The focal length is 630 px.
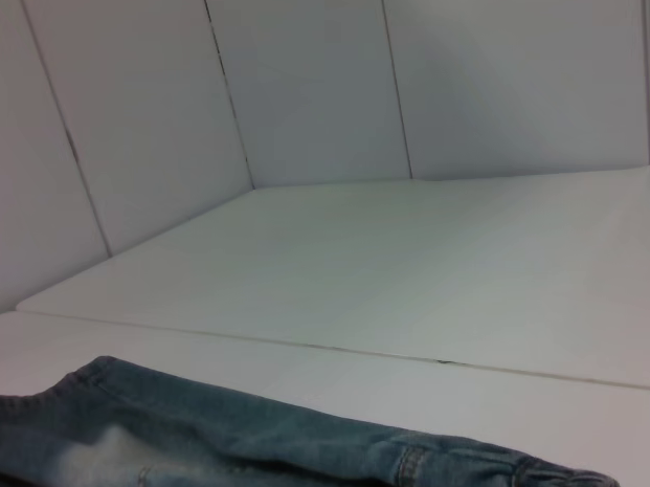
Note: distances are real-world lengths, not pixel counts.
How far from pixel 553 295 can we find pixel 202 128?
0.836 meters

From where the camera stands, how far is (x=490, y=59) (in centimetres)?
98.9

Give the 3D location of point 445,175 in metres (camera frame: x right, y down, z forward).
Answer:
(0.211, -0.119, 1.109)

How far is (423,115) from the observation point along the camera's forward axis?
1087 millimetres

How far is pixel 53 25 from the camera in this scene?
3.244ft

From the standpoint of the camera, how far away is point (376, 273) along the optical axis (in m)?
0.751

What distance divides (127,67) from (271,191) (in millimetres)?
384

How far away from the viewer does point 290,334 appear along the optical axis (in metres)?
0.642

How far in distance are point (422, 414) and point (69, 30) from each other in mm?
857

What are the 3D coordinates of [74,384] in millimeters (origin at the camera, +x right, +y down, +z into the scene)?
(-235, 133, 604)

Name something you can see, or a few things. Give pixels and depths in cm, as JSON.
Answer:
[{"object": "shorts", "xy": [200, 438], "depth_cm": 48.7}]

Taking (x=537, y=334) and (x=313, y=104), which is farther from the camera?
(x=313, y=104)

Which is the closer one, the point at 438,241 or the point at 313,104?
the point at 438,241

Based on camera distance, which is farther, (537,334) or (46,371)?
(46,371)

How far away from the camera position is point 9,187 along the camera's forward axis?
93.7 centimetres

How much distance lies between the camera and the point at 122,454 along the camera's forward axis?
494mm

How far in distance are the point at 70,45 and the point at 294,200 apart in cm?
45.8

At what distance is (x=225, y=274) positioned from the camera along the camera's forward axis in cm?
87.1
